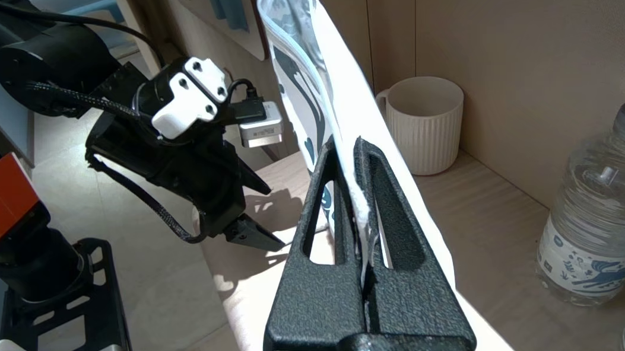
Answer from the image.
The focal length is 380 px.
Q1. Please tell me the depth of the spot at x=241, y=251 as seen from the camera. Reply in plain English.
A1. That's 0.46m.

Q2. Relative to the camera, is the spot at x=139, y=251 nearer than the spot at x=250, y=254?
A2. no

Q3. Report the depth value at the spot at x=24, y=147. Reply in plain English.
A3. 2.26m from the camera.

